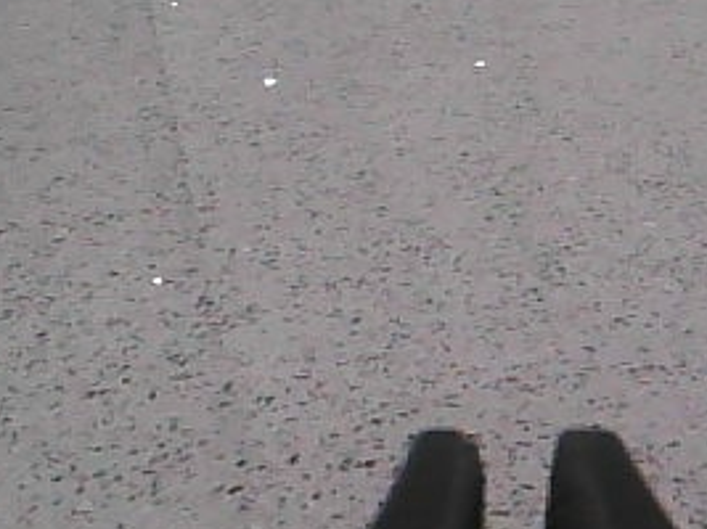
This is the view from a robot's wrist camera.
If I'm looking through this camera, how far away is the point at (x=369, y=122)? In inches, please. about 16.1 in
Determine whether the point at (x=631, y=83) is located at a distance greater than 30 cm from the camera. yep
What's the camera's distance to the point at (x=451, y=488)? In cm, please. about 10.0 cm
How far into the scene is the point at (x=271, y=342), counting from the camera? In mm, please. about 301 mm
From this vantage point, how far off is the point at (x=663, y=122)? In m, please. about 0.387 m
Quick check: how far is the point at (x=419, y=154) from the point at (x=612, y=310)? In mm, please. about 105 mm
